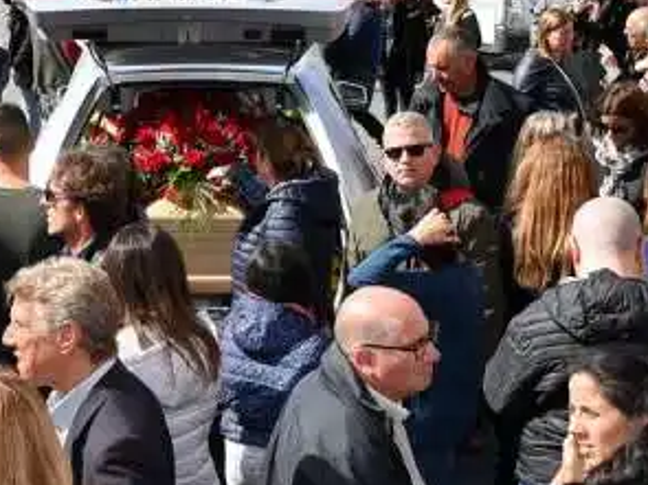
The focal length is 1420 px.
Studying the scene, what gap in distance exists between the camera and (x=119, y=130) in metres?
6.00

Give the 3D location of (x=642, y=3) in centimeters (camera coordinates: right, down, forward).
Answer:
(267, -202, 1209)

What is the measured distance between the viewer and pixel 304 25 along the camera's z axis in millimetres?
5415

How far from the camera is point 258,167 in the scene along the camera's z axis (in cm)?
553

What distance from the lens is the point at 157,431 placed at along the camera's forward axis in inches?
127

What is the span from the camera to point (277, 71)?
545 centimetres

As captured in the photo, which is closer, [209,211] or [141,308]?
[141,308]

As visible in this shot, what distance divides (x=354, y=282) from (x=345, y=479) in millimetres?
1431

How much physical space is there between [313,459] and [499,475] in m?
1.97

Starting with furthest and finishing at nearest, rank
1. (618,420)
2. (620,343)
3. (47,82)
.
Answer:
(47,82) → (620,343) → (618,420)

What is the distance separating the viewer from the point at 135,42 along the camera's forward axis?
5638 millimetres

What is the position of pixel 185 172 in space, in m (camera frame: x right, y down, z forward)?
(-0.58, -0.29, 5.94)

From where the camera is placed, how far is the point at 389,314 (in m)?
3.18

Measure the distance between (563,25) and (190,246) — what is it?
12.0ft

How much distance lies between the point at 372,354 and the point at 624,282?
0.94 meters

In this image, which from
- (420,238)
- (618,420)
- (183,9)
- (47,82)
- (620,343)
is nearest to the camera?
(618,420)

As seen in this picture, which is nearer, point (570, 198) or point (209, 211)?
point (570, 198)

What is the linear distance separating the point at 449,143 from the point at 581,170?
2340 mm

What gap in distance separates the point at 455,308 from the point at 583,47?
5.96 metres

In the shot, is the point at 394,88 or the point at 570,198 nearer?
the point at 570,198

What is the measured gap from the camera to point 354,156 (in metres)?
5.43

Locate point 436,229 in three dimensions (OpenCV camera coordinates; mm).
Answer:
(358, -43, 4596)

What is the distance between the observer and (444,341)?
15.9 ft
